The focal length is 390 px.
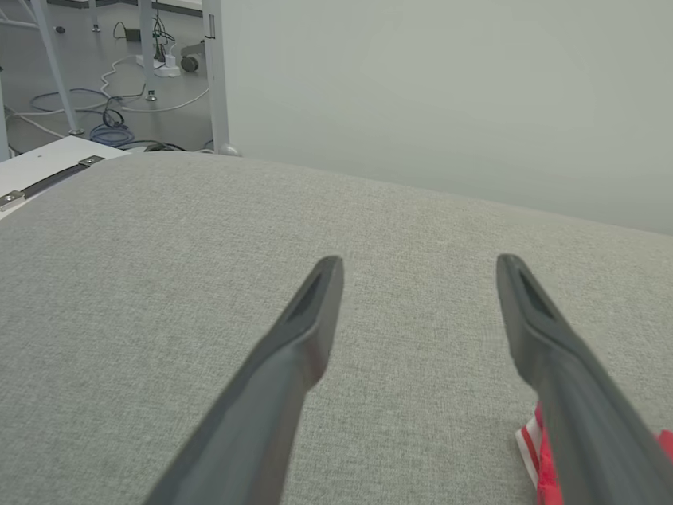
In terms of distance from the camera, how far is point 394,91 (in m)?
0.608

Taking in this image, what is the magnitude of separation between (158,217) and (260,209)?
83 millimetres

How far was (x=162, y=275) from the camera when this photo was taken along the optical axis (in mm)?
302

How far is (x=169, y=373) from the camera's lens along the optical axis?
0.786 feet

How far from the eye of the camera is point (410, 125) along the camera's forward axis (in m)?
0.634

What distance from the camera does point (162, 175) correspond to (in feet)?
1.405

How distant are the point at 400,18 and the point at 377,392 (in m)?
0.530

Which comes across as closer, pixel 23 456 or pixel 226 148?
pixel 23 456

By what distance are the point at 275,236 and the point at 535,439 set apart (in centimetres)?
24.5

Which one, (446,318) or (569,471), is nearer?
(569,471)

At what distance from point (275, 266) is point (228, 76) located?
0.481 m

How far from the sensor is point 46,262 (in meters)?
0.312

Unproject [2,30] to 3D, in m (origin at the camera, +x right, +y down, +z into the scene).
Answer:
(-1.638, -1.094, 2.074)

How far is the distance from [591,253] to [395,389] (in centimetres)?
27.0

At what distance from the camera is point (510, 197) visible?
667 millimetres

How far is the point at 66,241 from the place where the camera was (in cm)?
33.2

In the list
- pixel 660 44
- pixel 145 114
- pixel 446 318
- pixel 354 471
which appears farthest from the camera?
pixel 145 114

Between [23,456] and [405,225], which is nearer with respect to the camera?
[23,456]

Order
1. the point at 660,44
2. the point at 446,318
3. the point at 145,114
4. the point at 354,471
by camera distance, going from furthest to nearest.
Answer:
the point at 145,114, the point at 660,44, the point at 446,318, the point at 354,471

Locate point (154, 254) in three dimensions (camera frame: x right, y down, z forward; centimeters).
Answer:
(-13.6, 0.1, 31.9)

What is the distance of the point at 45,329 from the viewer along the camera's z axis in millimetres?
263

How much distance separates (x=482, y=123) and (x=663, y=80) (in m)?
0.274

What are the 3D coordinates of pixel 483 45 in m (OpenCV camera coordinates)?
(0.214, -0.306, 0.533)
